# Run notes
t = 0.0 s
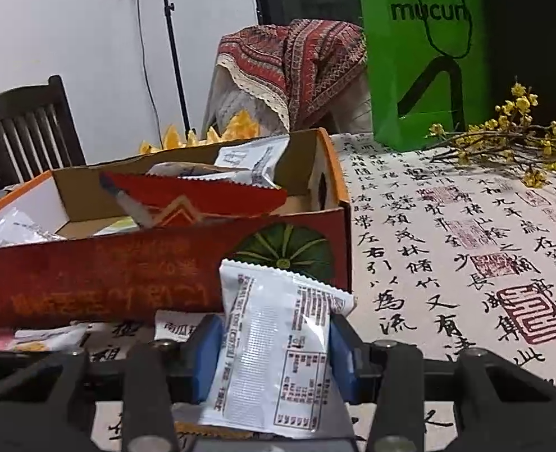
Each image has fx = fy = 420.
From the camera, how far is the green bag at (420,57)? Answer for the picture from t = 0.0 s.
20.7 in.
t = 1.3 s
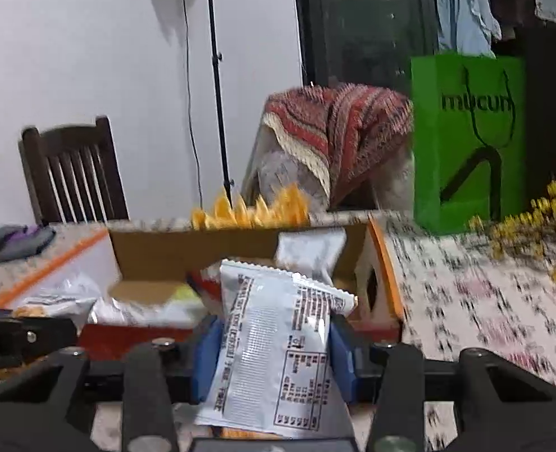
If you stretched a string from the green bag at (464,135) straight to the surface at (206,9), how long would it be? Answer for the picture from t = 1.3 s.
62.0 in.
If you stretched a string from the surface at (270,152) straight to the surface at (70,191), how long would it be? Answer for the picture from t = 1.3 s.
24.4 in.
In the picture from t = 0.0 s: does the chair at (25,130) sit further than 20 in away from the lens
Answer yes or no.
Yes.
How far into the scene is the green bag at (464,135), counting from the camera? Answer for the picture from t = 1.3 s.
21.9 in.
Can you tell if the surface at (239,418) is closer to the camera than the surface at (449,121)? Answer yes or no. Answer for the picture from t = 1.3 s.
Yes.
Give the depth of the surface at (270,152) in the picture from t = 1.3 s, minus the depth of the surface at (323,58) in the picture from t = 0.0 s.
6.8 in.
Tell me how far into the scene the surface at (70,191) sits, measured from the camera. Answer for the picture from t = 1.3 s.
43.0 in.
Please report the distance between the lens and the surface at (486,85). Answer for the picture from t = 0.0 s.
21.8 in.
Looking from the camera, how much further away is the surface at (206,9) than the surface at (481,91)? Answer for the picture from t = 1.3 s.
46.9 in.
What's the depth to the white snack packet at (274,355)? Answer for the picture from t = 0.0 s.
5.0 in.
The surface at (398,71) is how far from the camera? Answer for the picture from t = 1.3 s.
78.3 in.
